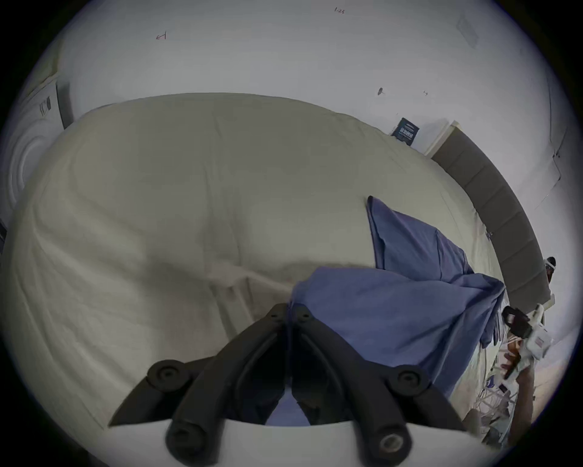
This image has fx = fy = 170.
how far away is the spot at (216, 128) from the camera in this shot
28.9 cm.

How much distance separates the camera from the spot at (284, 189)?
23.6 cm.

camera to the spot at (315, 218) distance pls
22.3 cm.

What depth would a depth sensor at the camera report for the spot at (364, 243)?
22.6 cm.

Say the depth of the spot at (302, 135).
36.2 cm.

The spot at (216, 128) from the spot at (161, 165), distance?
15.0 cm.

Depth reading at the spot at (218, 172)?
22.0 cm.

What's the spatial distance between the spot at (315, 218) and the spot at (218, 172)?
15.0 cm.

